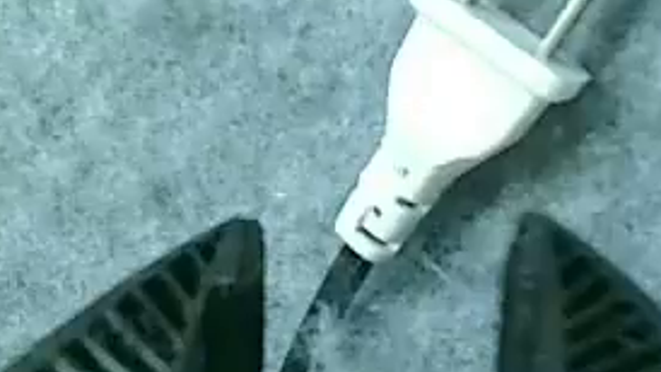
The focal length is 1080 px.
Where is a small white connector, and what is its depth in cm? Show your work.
Pixel: (474, 76)
Edge pixels: (412, 23), (516, 141)
Size in the image = √((516 - 412)² + (141 - 23)²) = 157 px
Actual size ≈ 2.0 cm
Depth = focal length · actual size / size in the image = 1080 · 2.0 / 157 = 13.8 cm
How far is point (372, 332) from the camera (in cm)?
16.2
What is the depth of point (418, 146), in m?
0.142
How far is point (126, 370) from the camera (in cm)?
10.1
